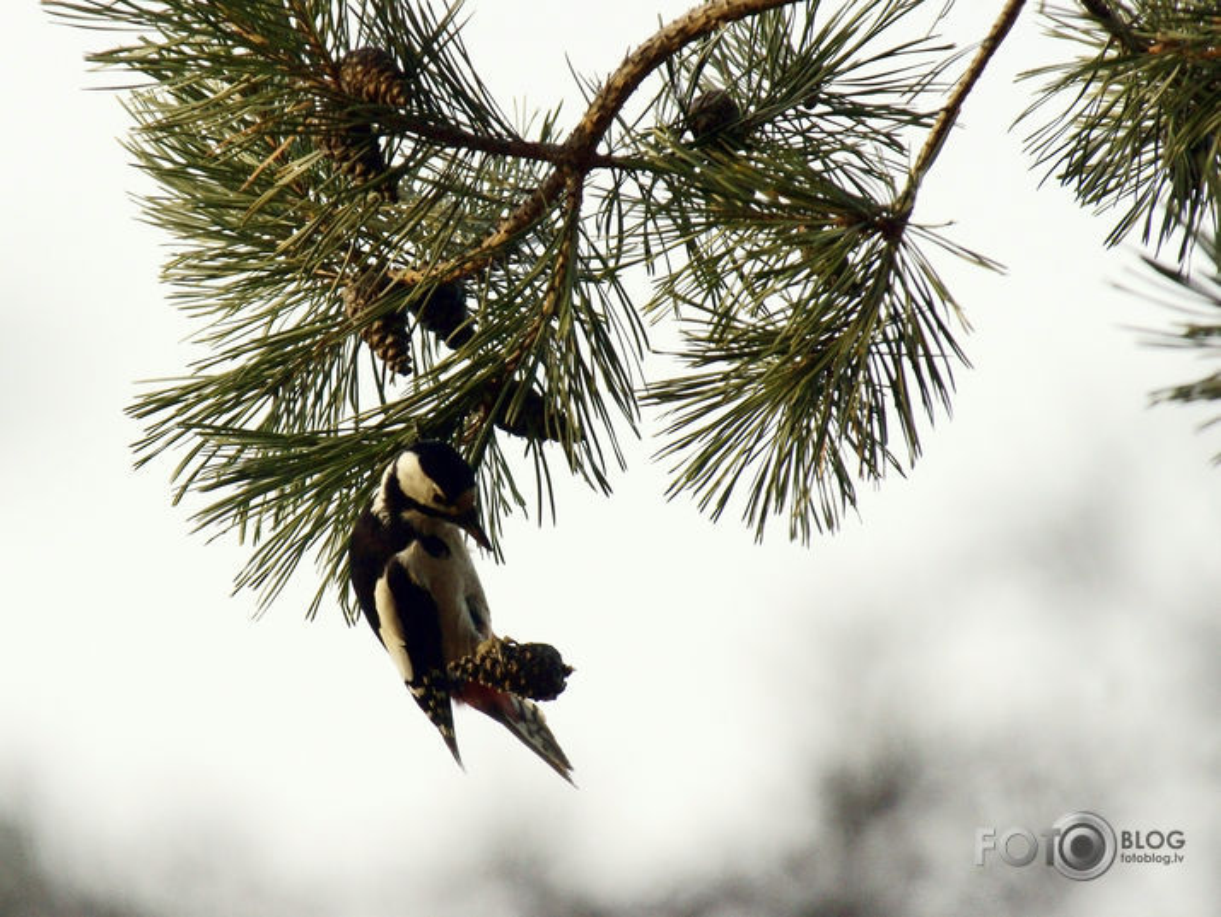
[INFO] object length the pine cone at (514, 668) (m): 0.047
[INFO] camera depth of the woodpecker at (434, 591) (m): 0.861
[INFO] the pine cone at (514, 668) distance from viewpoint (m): 0.773
